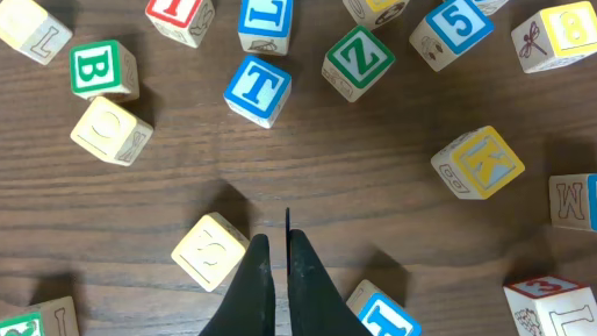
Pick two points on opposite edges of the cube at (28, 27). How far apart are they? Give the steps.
Actual size ≈ 3.1 cm
Endpoints: (12, 48), (44, 9)
Size in the image = √((44 − 12)² + (48 − 9)²) = 50 px
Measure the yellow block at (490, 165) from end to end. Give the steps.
Actual size ≈ 3.0 cm
Endpoints: (469, 139), (505, 184)
Size in the image = √((505 − 469)² + (184 − 139)²) = 58 px
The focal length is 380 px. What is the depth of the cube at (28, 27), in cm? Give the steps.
Depth = focal length × actual size ÷ size in the image = 380 × 3.1 ÷ 50 = 23.6 cm
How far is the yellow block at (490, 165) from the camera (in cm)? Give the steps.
Depth = focal length × actual size ÷ size in the image = 380 × 3.0 ÷ 58 = 19.7 cm
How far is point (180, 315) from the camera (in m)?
0.23
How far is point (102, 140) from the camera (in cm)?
21.5
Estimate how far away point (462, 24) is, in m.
0.22
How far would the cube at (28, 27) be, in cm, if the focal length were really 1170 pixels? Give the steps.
Depth = focal length × actual size ÷ size in the image = 1170 × 3.1 ÷ 50 = 72.5 cm
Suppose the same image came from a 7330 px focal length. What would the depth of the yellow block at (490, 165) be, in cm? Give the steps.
Depth = focal length × actual size ÷ size in the image = 7330 × 3.0 ÷ 58 = 379.1 cm
